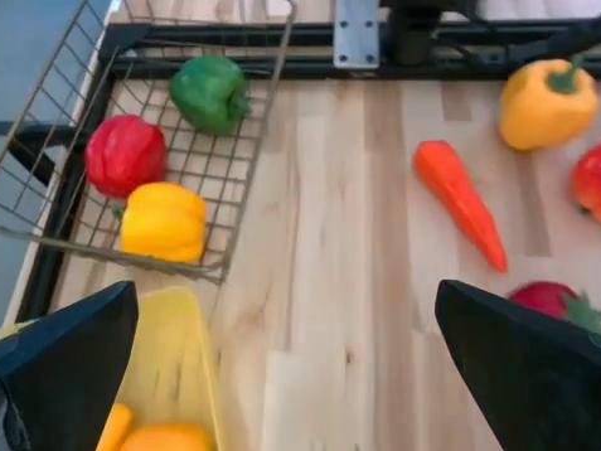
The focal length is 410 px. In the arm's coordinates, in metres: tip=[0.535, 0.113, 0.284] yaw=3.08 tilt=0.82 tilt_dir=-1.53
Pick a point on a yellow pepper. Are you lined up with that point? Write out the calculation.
Yellow pepper: pixel (549, 100)
Where the gripper would land if lowered straight down: (297, 396)
Error right in the picture ≈ 0.243 m
Error up in the picture ≈ 0.240 m
Picture right, in the arm's axes = (cos(yaw), sin(yaw)) = (cos(3.08), sin(3.08)) = (-0.998, 0.062)
Picture up, in the arm's axes = (-sin(yaw), cos(yaw)) = (-0.062, -0.998)
Move = error right × picture right + error up × picture up = 0.243 × (-0.998, 0.062) + 0.240 × (-0.062, -0.998) = (-0.257, -0.224) m
Target = tip + move = (0.535, 0.113) + (-0.257, -0.224) = (0.278, -0.111) m
Distance to move = √((-0.257)² + (-0.224)²) = 0.341 m
Lined up (within 0.02 m)? 0.341 ≥ 0.02, so no
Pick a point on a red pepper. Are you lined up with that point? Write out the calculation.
Red pepper: pixel (126, 149)
Where the gripper would land if lowered straight down: (297, 396)
Error right in the picture ≈ -0.155 m
Error up in the picture ≈ 0.220 m
Picture right, in the arm's axes = (cos(yaw), sin(yaw)) = (cos(3.08), sin(3.08)) = (-0.998, 0.062)
Picture up, in the arm's axes = (-sin(yaw), cos(yaw)) = (-0.062, -0.998)
Move = error right × picture right + error up × picture up = -0.155 × (-0.998, 0.062) + 0.220 × (-0.062, -0.998) = (0.141, -0.229) m
Target = tip + move = (0.535, 0.113) + (0.141, -0.229) = (0.676, -0.116) m
Distance to move = √(0.141² + (-0.229)²) = 0.269 m
Lined up (within 0.02 m)? 0.269 ≥ 0.02, so no
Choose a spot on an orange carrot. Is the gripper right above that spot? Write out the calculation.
Orange carrot: pixel (437, 161)
Where the gripper would land if lowered straight down: (297, 396)
Error right in the picture ≈ 0.148 m
Error up in the picture ≈ 0.209 m
Picture right, in the arm's axes = (cos(yaw), sin(yaw)) = (cos(3.08), sin(3.08)) = (-0.998, 0.062)
Picture up, in the arm's axes = (-sin(yaw), cos(yaw)) = (-0.062, -0.998)
Move = error right × picture right + error up × picture up = 0.148 × (-0.998, 0.062) + 0.209 × (-0.062, -0.998) = (-0.161, -0.199) m
Target = tip + move = (0.535, 0.113) + (-0.161, -0.199) = (0.374, -0.086) m
Distance to move = √((-0.161)² + (-0.199)²) = 0.256 m
Lined up (within 0.02 m)? 0.256 ≥ 0.02, so no
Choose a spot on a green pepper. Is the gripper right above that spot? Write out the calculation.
Green pepper: pixel (208, 83)
Where the gripper would land if lowered straight down: (297, 396)
Error right in the picture ≈ -0.075 m
Error up in the picture ≈ 0.294 m
Picture right, in the arm's axes = (cos(yaw), sin(yaw)) = (cos(3.08), sin(3.08)) = (-0.998, 0.062)
Picture up, in the arm's axes = (-sin(yaw), cos(yaw)) = (-0.062, -0.998)
Move = error right × picture right + error up × picture up = -0.075 × (-0.998, 0.062) + 0.294 × (-0.062, -0.998) = (0.057, -0.298) m
Target = tip + move = (0.535, 0.113) + (0.057, -0.298) = (0.592, -0.185) m
Distance to move = √(0.057² + (-0.298)²) = 0.303 m
Lined up (within 0.02 m)? 0.303 ≥ 0.02, so no
